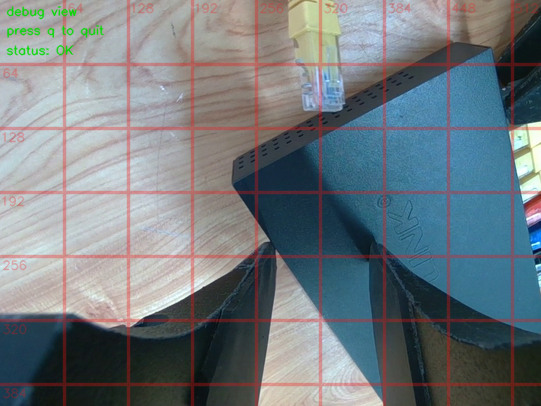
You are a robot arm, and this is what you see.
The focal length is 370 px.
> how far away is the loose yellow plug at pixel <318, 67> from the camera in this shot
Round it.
Roughly 11 cm.
